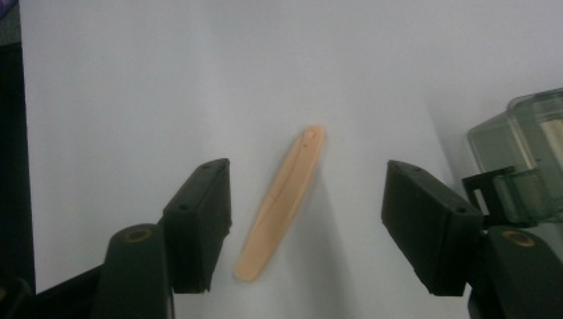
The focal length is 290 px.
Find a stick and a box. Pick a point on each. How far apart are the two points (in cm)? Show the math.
Stick: at (282, 201), depth ≈ 13.6 cm
Box: at (525, 160), depth ≈ 12.1 cm
Difference in the image plane ≈ 10.4 cm
Depth difference = 13.6 - 12.1 = 1.5 cm
Total distance = √(difference in the image plane² + depth difference²) = √(10.4² + 1.5²) = 10.5 cm
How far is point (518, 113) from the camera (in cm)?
12.1
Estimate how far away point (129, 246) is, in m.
0.06
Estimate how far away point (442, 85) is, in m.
0.16
